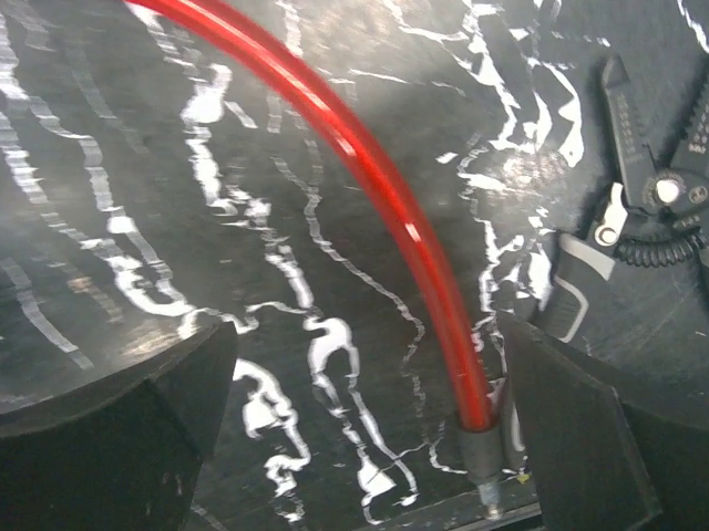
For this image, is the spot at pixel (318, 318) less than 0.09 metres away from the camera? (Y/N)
N

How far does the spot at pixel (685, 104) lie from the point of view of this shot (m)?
Approximately 0.160 metres

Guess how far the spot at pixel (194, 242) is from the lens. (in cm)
Approximately 18.7 centimetres

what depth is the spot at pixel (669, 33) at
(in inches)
Approximately 6.0 inches

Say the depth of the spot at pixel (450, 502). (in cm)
Approximately 22.3 centimetres

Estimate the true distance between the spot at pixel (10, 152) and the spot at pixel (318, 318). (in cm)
Approximately 12.8 centimetres

